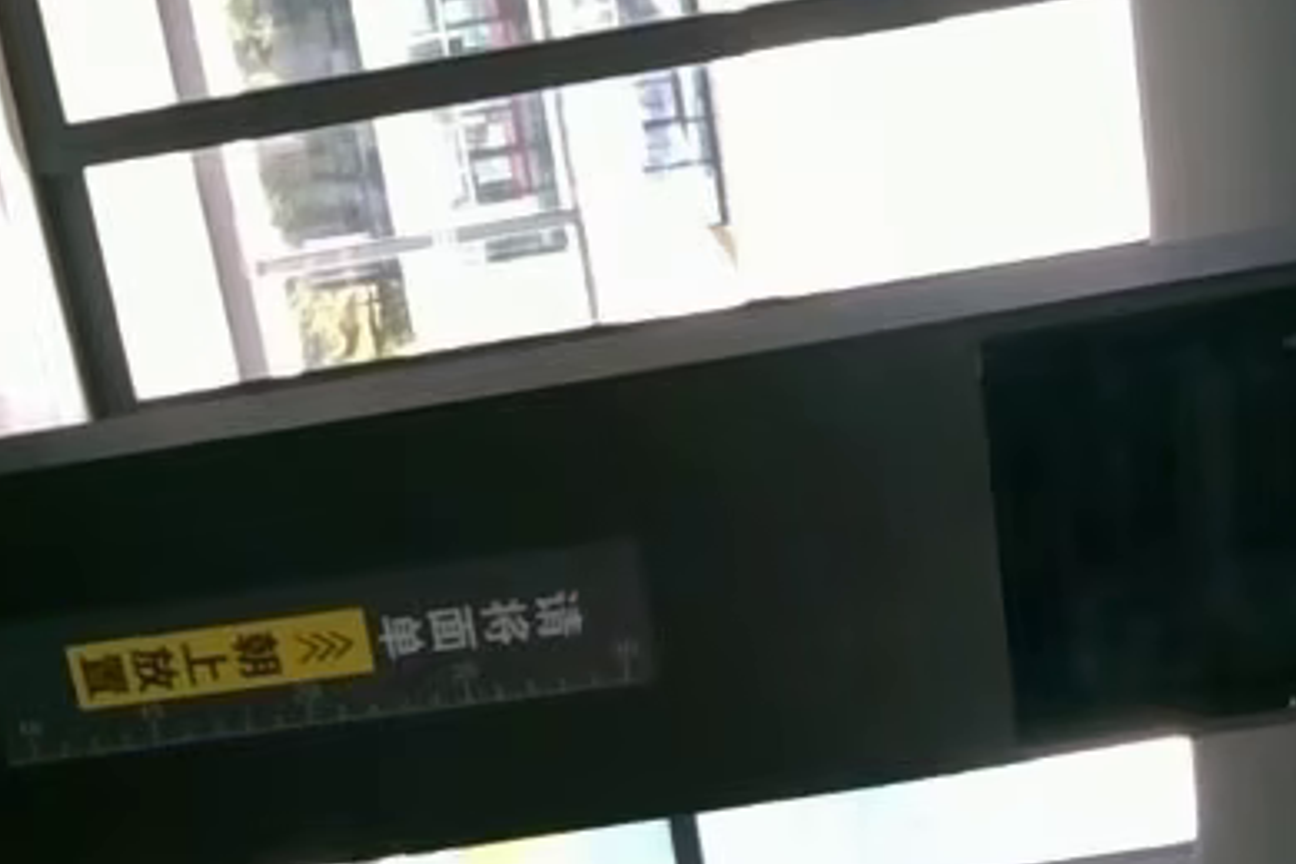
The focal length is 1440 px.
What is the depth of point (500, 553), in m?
0.37
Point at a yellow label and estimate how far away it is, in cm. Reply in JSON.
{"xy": [254, 656], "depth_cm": 37.7}
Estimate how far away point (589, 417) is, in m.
0.36
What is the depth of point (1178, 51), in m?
2.12
